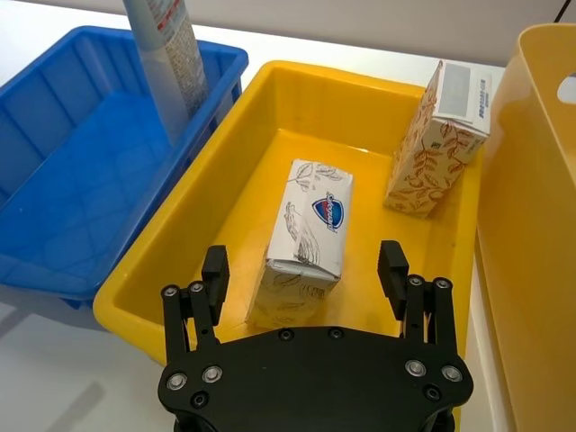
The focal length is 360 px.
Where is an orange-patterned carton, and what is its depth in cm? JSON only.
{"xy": [440, 139], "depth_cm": 20.9}
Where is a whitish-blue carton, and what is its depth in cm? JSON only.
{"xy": [310, 229], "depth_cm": 15.3}
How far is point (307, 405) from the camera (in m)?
0.095
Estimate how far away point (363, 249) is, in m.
0.262
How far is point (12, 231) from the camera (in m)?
0.274
